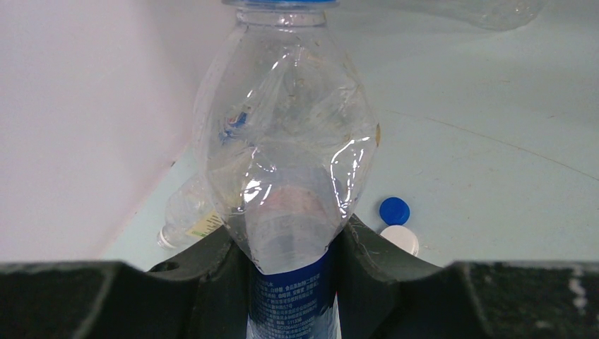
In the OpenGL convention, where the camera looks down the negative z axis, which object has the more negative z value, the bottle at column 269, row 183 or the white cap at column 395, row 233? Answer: The white cap
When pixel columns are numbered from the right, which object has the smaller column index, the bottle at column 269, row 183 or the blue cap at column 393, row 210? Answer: The blue cap
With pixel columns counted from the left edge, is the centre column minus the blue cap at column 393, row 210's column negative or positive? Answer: Negative
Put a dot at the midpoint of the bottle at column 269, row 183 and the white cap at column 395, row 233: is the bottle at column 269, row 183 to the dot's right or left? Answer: Left
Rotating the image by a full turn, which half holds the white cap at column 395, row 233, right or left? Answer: Right
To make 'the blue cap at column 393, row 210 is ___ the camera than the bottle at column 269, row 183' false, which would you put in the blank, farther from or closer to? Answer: Closer to
